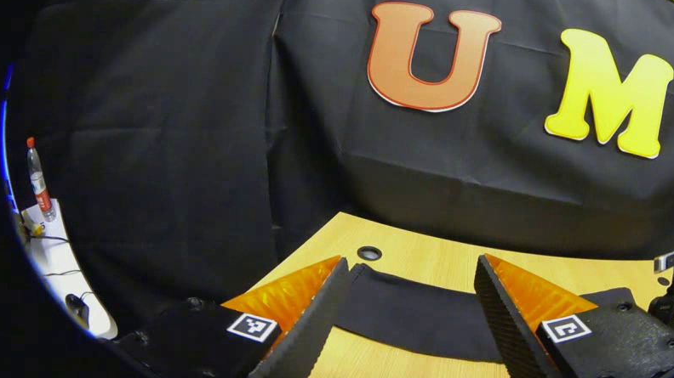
Depth-wise, how much farther is the point at (214, 2) than the point at (568, 140)? Roughly 3 inches.
What's the distance between the point at (359, 159) and the jeans near (411, 312)? Roughly 17 inches.
Which lies at the greater depth: the point at (359, 159) or the jeans near (411, 312)? The point at (359, 159).
What's the distance to the point at (564, 72) from the camera position? Roughly 15 inches.
Compared with the point at (543, 45), is the point at (526, 249) farther from the camera? Return a boolean. True
From this vantage point, how far off is the point at (363, 273)? Roughly 19 inches.
